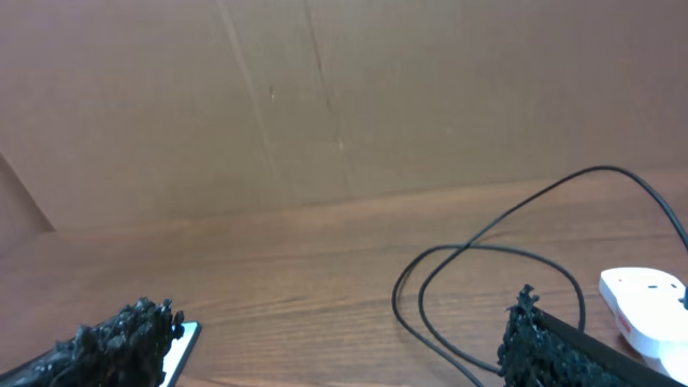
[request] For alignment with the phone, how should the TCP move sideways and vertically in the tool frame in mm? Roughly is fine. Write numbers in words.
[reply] One hundred ninety-eight millimetres to the left, then two hundred eighty-seven millimetres down
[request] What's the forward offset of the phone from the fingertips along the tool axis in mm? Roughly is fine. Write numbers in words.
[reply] Two hundred fifty millimetres
